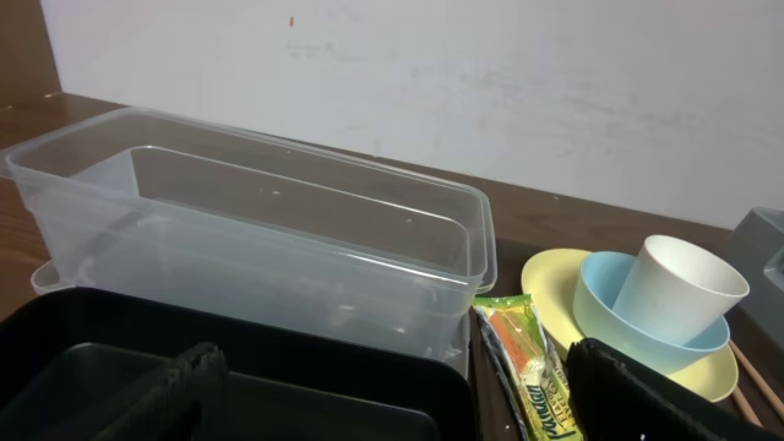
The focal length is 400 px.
Which is closer, the cup at column 684, row 287 or the chopstick at column 763, row 390, to the gripper fingertips?
The fingertips lie closer to one of the cup at column 684, row 287 and the chopstick at column 763, row 390: the cup.
